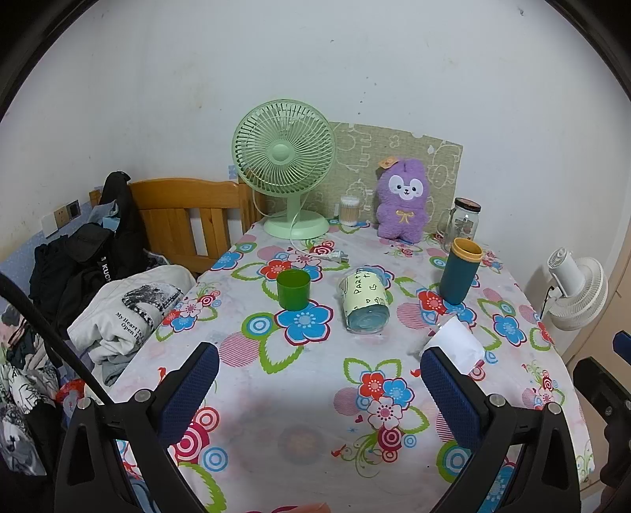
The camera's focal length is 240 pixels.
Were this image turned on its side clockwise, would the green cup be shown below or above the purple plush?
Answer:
above
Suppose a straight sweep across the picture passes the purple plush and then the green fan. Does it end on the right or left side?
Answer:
left
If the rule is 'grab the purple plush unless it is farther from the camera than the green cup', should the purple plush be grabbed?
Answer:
no
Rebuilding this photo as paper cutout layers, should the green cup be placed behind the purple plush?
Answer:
no
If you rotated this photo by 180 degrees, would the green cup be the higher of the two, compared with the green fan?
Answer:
yes
